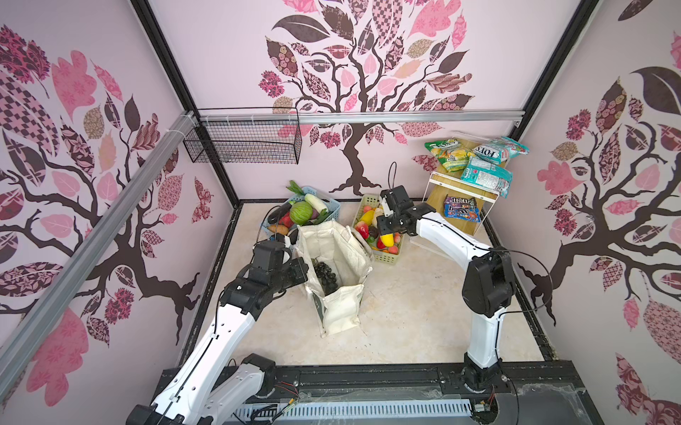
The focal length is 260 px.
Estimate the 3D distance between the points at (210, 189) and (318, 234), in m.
0.52
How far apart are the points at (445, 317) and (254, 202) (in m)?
0.97
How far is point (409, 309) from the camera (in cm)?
90.2
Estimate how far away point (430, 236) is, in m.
0.64
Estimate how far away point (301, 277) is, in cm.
66.3
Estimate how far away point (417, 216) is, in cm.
65.9
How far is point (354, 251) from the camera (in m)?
0.82
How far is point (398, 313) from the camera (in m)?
0.90
